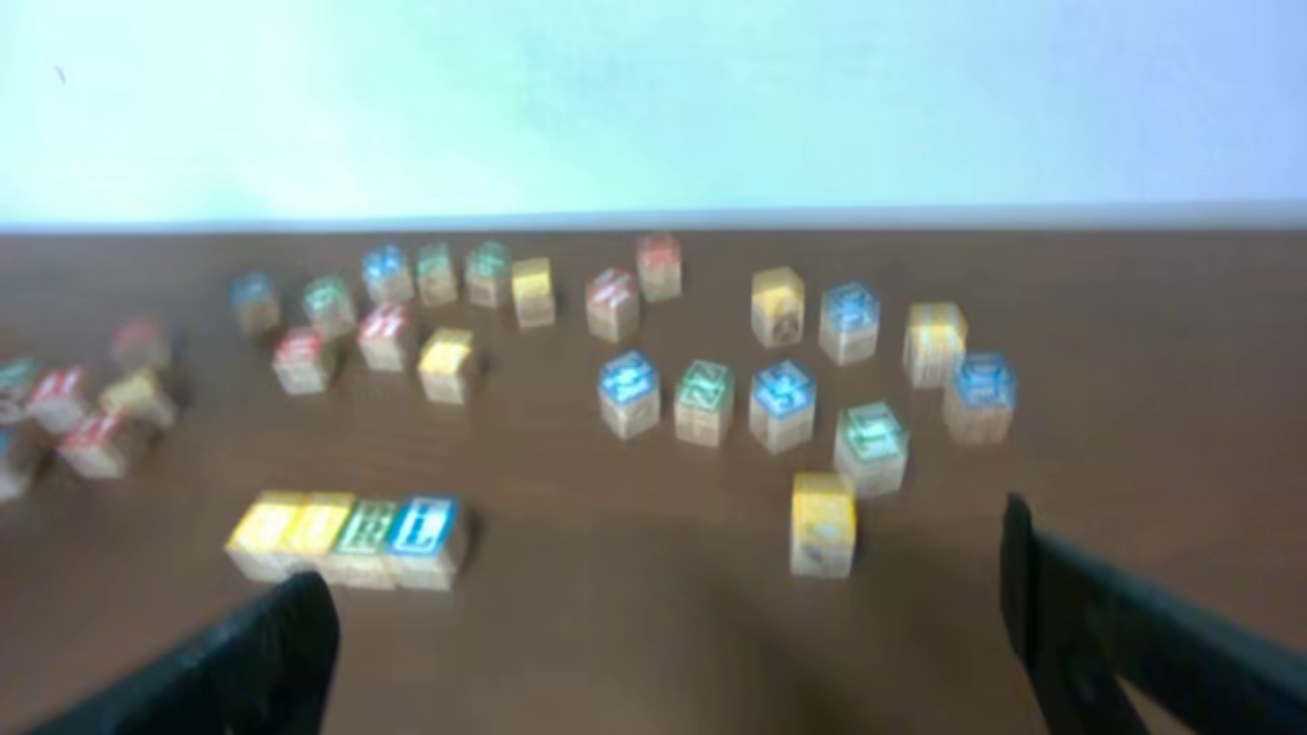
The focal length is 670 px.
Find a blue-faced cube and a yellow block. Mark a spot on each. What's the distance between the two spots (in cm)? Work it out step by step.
Blue-faced cube: at (983, 388), depth ≈ 39.8 cm
Yellow block: at (266, 523), depth ≈ 36.3 cm
Offset across the image ≈ 41.9 cm
Depth offset = 39.8 - 36.3 = 3.5 cm
Straight-line distance = √(offset across the image² + depth offset²) = √(41.9² + 3.5²) = 42.0 cm
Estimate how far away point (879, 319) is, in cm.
46.5
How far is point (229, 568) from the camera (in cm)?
37.8
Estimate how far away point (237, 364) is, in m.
0.529
